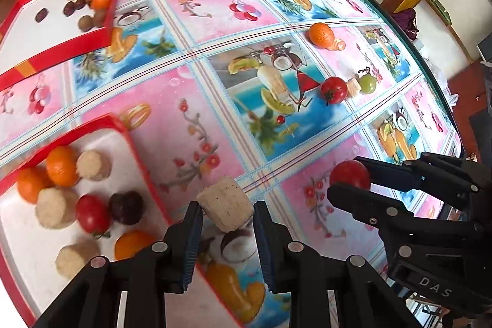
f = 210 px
The camera depth at the orange located at (62,158) is 0.130 m.
For the beige cut chunk located at (224,202), the width is 0.023 m.
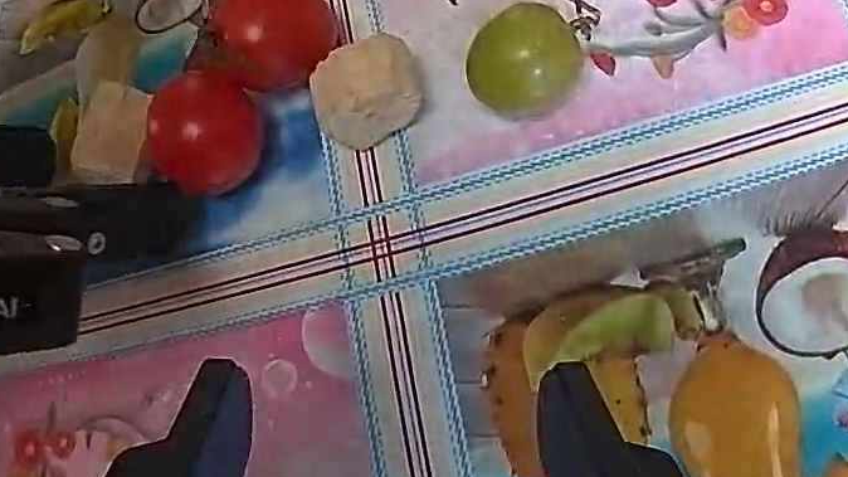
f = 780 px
The camera depth at the green grape is 0.175 m.
For the red tomato located at (204,129), the width is 0.030 m.
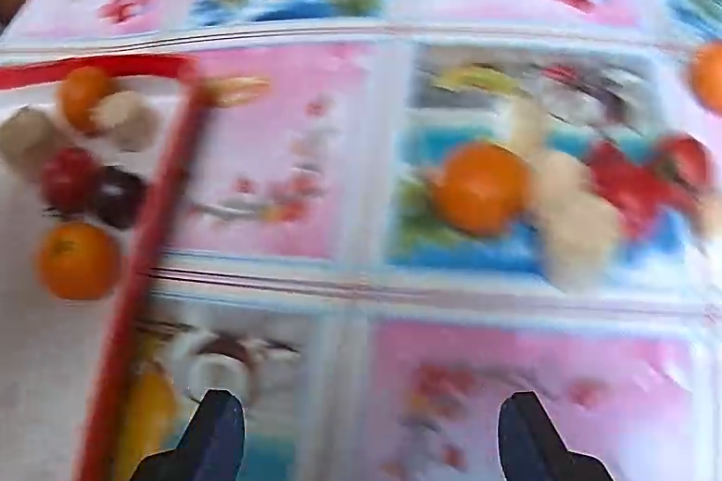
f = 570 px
The camera depth at the orange located at (478,193) is 0.206 m.
For the orange located at (478,193), the width is 0.035 m.
